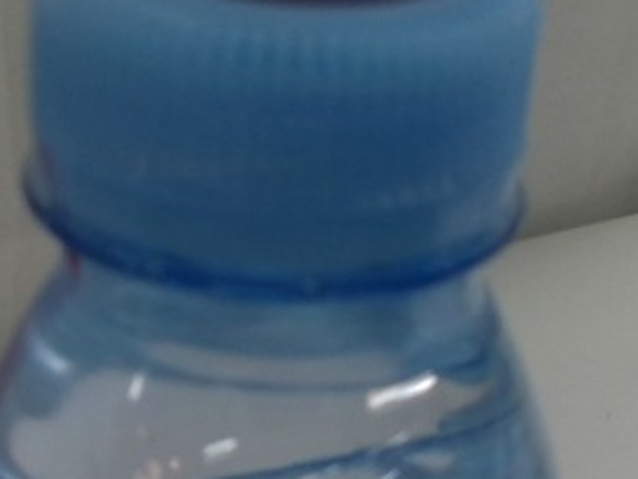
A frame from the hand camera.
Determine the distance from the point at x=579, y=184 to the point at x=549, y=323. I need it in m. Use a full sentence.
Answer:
Measured point to point, the point at x=579, y=184 and the point at x=549, y=323 are 0.085 meters apart.
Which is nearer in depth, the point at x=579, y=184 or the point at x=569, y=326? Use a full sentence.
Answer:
Comparing how far the point at x=579, y=184 and the point at x=569, y=326 are from the camera, the nearer is the point at x=569, y=326.
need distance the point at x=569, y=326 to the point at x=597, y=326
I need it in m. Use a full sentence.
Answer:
The vector from the point at x=569, y=326 to the point at x=597, y=326 has a length of 0.008 meters.
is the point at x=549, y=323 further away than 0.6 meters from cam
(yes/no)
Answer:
No.
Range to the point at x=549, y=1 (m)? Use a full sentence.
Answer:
Looking through the camera, the point at x=549, y=1 is about 0.332 meters away.
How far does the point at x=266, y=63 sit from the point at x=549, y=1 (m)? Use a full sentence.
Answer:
Taking depth into account, the point at x=549, y=1 and the point at x=266, y=63 are 0.094 meters apart.
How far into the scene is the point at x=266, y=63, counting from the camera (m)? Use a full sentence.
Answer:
Measured from the camera, the point at x=266, y=63 is 0.292 meters away.
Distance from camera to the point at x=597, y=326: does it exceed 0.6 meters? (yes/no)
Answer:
No.
